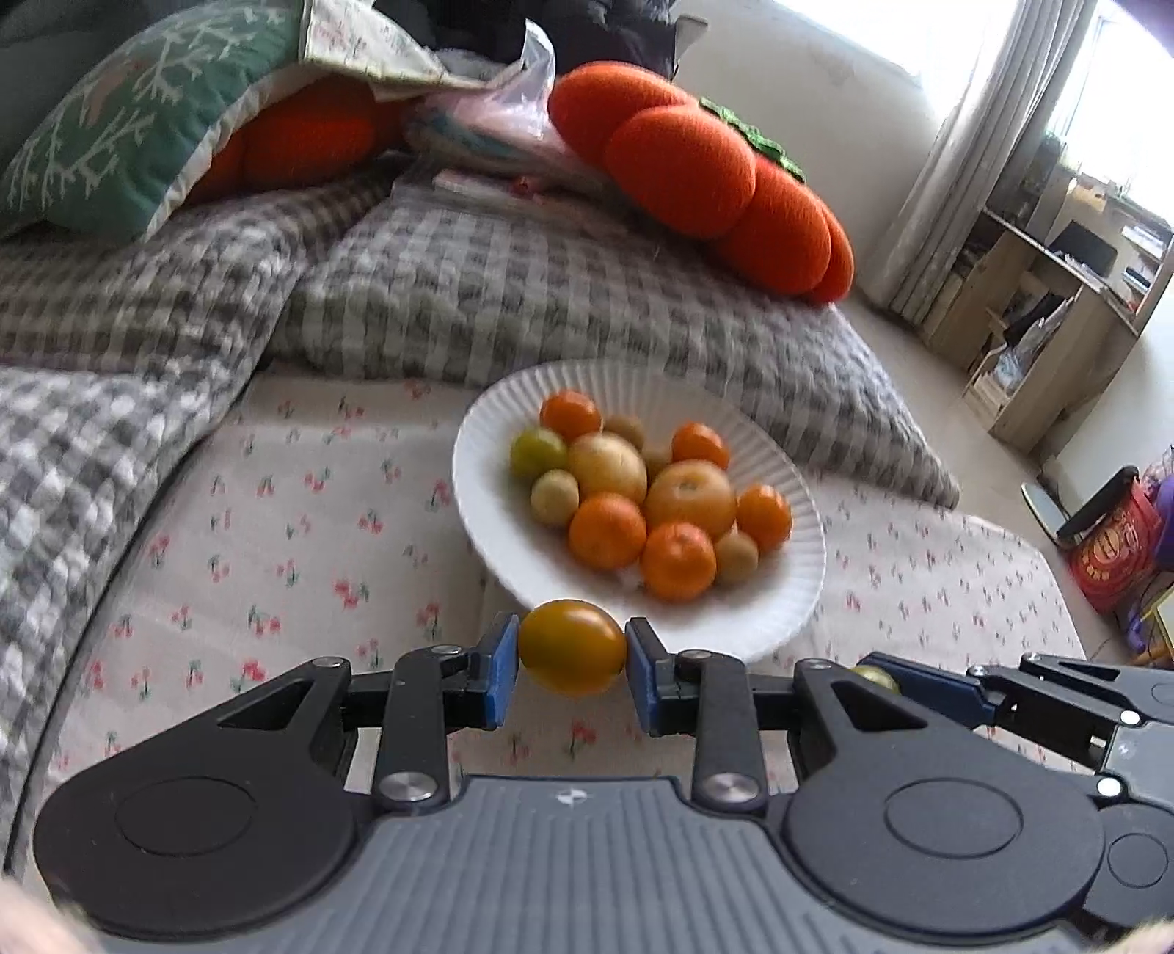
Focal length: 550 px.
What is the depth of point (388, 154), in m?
0.54
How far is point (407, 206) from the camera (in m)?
0.41
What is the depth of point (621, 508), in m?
0.26
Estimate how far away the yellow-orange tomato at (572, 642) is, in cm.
14.7
